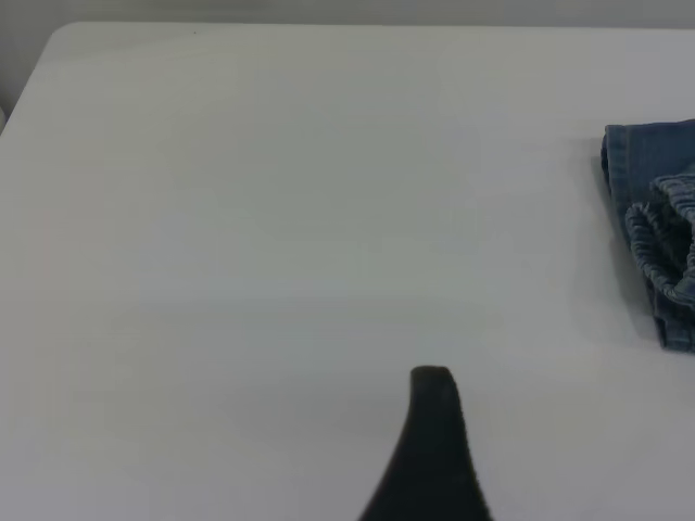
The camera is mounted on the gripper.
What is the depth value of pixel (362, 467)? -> approximately 0.425 metres
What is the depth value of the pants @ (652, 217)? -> approximately 0.495 metres
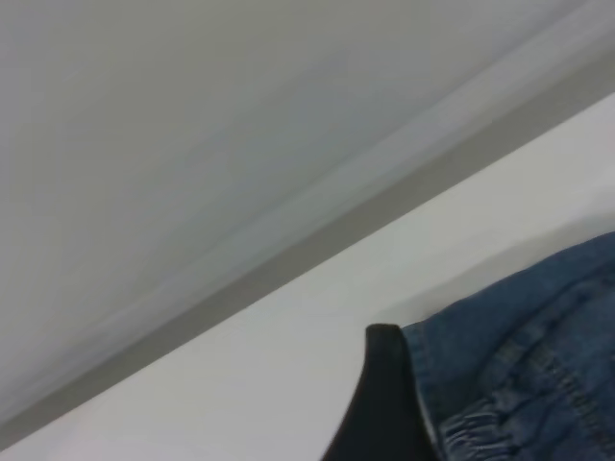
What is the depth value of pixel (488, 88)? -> approximately 0.502 metres
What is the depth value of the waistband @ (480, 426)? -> approximately 0.457 metres
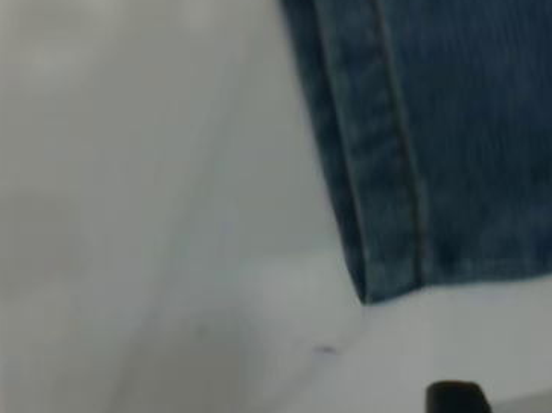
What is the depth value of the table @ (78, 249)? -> approximately 0.271 metres
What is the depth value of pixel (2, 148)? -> approximately 0.260 metres
